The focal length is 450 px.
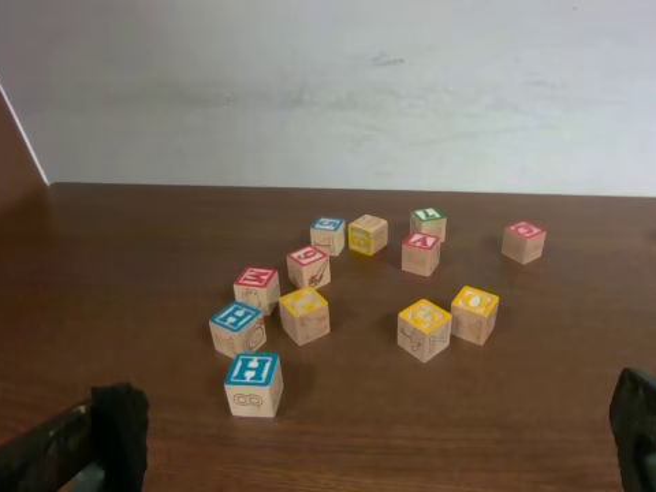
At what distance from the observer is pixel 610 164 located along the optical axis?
55.8 centimetres

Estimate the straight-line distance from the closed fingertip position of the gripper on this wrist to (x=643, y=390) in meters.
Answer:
0.055

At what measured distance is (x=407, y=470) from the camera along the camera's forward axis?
0.852 feet

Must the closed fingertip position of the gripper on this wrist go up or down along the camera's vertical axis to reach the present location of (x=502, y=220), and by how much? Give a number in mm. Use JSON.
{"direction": "up", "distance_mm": 65}

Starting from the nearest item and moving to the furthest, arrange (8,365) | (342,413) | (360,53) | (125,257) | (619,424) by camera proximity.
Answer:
(619,424) < (342,413) < (8,365) < (125,257) < (360,53)

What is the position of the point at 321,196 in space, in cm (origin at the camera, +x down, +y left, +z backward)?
(-6.9, 0.7, -62.0)

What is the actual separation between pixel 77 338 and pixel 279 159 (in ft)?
1.142

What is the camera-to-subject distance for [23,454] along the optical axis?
71 mm

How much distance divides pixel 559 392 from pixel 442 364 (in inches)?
3.33

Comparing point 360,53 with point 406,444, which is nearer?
point 406,444

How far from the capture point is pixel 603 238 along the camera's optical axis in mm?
481

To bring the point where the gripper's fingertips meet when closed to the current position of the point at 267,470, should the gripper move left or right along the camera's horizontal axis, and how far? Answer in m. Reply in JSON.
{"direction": "left", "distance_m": 0.043}

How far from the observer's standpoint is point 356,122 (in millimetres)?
592

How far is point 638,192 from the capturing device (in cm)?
56.9

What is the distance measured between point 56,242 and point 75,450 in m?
0.547

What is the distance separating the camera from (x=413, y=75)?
0.549 meters

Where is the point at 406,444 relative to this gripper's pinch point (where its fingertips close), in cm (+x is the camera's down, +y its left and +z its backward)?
(9.1, -4.3, -18.0)

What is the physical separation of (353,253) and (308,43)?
0.897ft

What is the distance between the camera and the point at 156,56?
59.4 centimetres

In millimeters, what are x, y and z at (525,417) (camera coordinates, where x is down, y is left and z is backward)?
(115, -132, -285)

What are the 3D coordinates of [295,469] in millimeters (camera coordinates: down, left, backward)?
(134, 19, -268)

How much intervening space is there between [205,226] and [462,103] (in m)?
0.358

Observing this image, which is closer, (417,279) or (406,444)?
(406,444)

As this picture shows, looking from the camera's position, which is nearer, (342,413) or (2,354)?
(342,413)

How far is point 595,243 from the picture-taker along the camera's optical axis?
470 millimetres

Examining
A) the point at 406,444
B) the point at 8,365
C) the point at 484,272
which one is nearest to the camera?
the point at 406,444

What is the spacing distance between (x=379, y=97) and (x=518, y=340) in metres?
0.359
